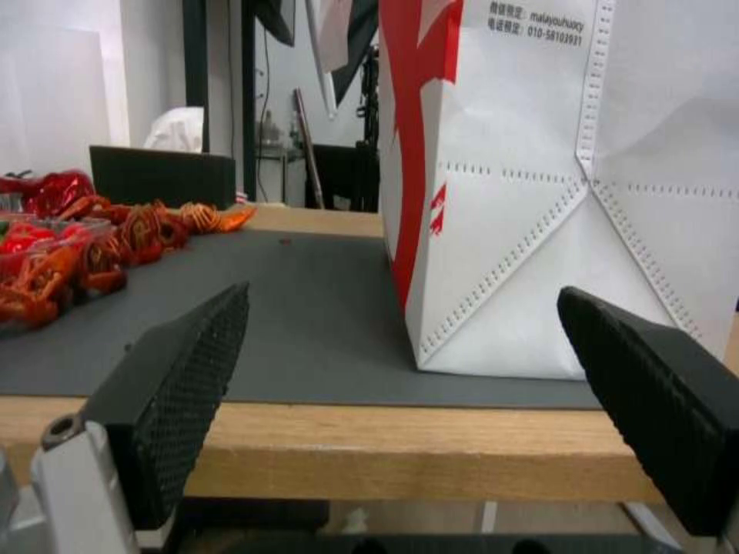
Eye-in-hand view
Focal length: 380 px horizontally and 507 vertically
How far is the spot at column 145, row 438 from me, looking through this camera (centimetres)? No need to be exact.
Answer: 7
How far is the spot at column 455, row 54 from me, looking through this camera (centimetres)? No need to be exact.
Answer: 20
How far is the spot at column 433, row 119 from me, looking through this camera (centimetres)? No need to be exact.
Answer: 22
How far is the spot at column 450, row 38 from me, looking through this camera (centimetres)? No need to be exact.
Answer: 20
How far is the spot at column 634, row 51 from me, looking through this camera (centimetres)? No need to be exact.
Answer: 21
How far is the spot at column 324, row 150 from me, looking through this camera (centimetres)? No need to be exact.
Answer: 268
